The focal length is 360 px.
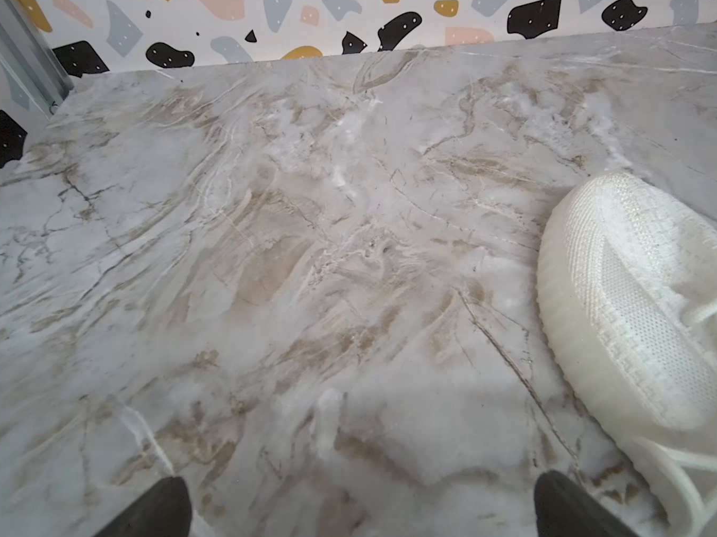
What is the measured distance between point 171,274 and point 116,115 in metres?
0.204

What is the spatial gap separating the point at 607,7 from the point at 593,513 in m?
0.497

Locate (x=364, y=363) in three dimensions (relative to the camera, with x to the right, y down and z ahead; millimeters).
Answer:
(3, 45, 175)

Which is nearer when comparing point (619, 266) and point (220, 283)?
point (619, 266)

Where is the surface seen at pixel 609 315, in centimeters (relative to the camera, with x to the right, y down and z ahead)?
(10.8, 1.9, 15.3)

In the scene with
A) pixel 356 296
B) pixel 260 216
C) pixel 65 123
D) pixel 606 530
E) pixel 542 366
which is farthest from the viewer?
pixel 65 123

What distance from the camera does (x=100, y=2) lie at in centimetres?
35.6

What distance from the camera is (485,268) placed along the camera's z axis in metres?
0.206

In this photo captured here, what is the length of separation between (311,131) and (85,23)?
26.8 centimetres

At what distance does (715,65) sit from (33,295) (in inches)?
22.10

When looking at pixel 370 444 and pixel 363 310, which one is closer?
pixel 370 444

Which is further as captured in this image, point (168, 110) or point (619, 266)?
point (168, 110)

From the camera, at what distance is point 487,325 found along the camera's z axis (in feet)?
0.603

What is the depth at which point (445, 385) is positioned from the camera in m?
0.166

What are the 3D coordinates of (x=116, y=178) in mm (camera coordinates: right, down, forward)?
(-182, -63, 273)

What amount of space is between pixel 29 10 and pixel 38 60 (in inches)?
1.57

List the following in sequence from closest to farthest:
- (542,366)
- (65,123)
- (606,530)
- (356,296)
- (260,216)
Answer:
1. (606,530)
2. (542,366)
3. (356,296)
4. (260,216)
5. (65,123)

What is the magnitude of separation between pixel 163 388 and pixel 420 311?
134mm

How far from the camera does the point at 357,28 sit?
38.9cm

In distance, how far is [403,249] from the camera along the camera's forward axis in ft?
0.713

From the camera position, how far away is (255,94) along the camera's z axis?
34.0 centimetres

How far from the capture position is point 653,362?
135 millimetres

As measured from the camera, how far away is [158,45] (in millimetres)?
383
